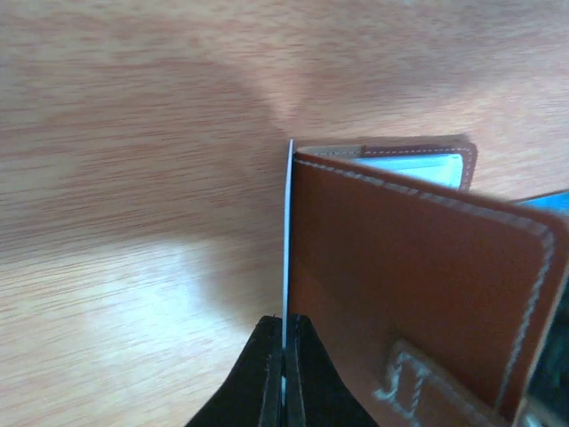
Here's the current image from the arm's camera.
What is the distance between the camera and point (210, 181) in metres? 0.11
What distance separates point (369, 181) from the camera in metres? 0.08
Find the depth of point (215, 49). Use metres. 0.09
farther from camera: point (300, 245) or point (444, 312)? point (300, 245)
how far point (444, 312) from point (210, 181)
Use metres. 0.07
